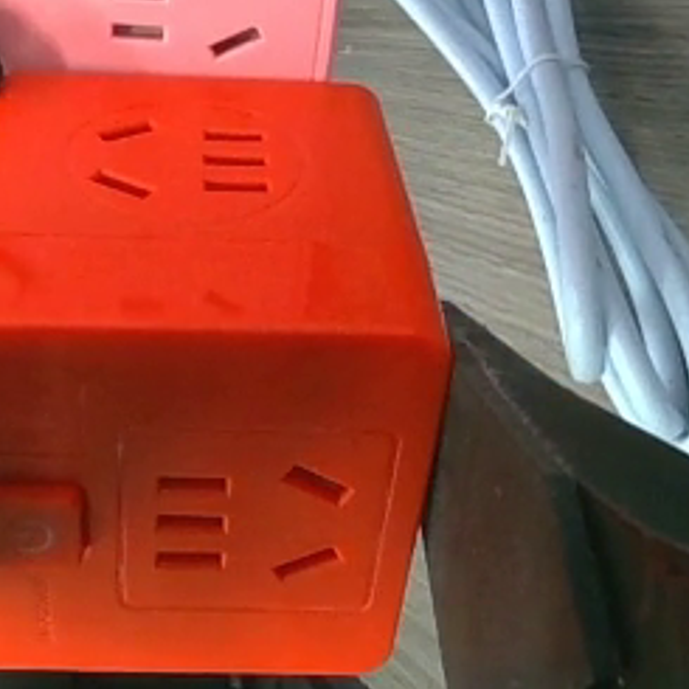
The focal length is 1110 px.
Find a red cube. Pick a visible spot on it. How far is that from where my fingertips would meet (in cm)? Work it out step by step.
Where the fingertips would meet: pixel (186, 331), depth: about 14.9 cm
Red cube: pixel (184, 369), depth: about 11.4 cm
Ahead = object depth - fingertip depth = 11.4 - 14.9 = -3.5 cm
Right of the fingertips: about 0.0 cm
Down from the fingertips: about 0.0 cm
Straight-line distance = sqrt(ahead^2 + right^2 + down^2) = sqrt((-3.5)^2 + 0.0^2 + 0.0^2) = 3.5 cm
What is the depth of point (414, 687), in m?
0.35
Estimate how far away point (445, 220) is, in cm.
34.2
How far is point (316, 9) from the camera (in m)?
0.15
